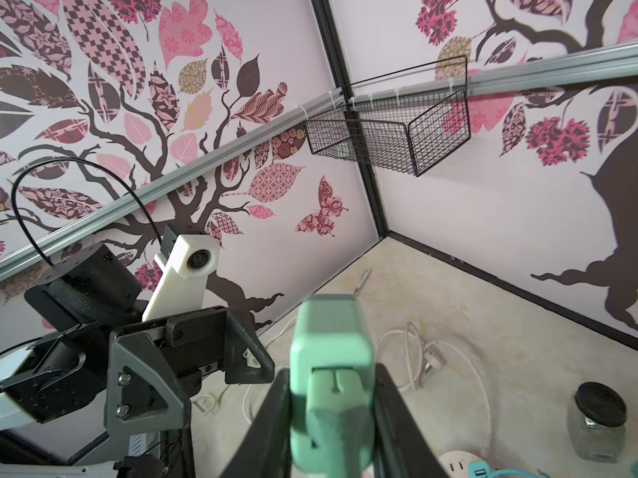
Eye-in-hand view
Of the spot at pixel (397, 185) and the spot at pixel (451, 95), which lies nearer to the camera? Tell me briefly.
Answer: The spot at pixel (451, 95) is in front.
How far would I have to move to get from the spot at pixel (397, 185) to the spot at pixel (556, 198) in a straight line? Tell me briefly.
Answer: Close to 39.2cm.
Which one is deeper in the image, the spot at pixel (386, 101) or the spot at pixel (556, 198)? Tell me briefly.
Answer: the spot at pixel (386, 101)
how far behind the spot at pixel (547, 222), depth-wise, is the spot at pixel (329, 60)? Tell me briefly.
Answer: Just about 21.0cm.
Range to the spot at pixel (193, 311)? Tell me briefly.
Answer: Depth: 27.4cm.
